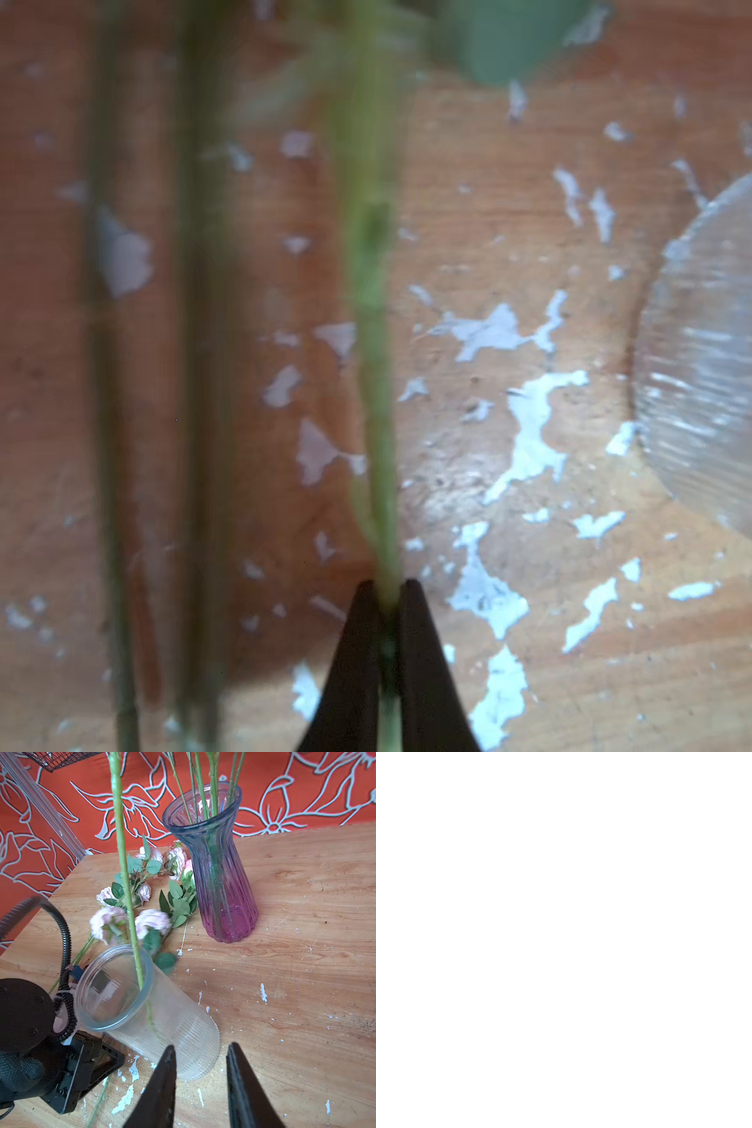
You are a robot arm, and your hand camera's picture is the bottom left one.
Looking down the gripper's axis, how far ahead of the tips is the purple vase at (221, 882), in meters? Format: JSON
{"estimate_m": 0.242}

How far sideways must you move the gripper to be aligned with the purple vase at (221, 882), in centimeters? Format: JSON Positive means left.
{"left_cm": -3.1}

